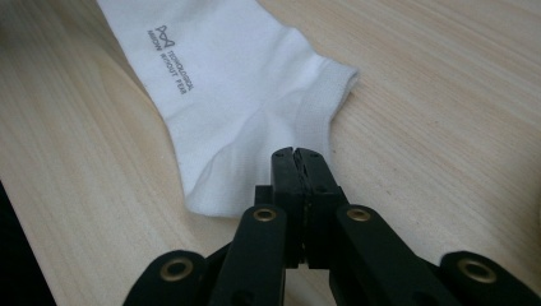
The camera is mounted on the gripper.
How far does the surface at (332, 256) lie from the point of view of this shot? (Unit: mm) Its depth is about 73 mm.
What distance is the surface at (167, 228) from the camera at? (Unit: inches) Depth: 4.4 in.
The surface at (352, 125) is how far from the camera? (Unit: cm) The camera is 12.4 cm from the surface at (352, 125).
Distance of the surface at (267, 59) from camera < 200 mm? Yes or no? Yes.
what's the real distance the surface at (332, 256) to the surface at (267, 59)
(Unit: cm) It's about 10.2 cm.
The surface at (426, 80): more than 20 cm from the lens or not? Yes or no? No.
